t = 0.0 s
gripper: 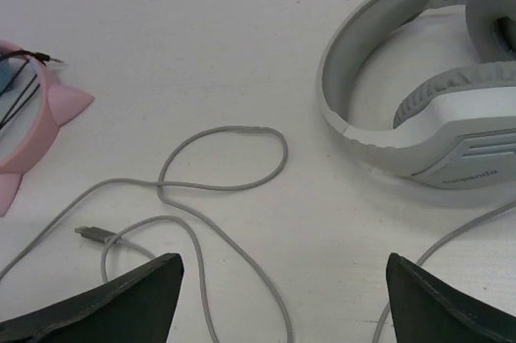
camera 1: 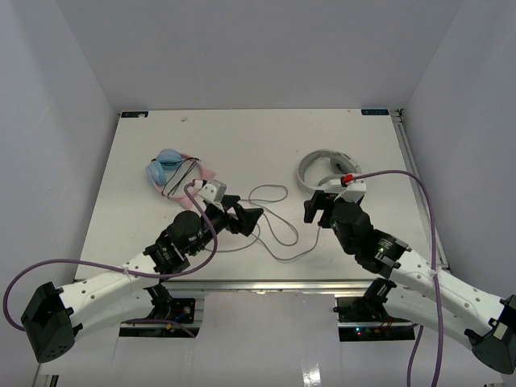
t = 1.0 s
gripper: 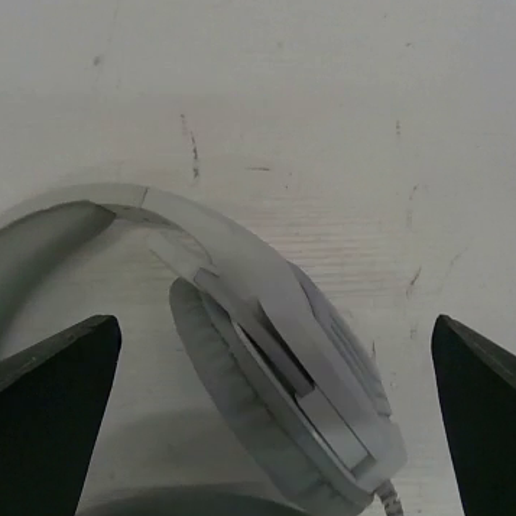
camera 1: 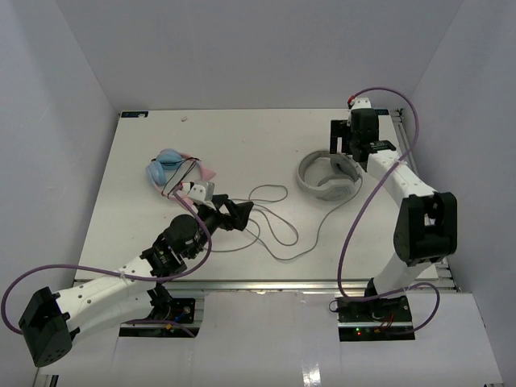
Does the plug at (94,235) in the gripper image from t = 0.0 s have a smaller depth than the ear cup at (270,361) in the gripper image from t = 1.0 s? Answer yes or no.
no
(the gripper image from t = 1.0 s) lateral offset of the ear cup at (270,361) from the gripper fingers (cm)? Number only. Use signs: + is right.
-0.3
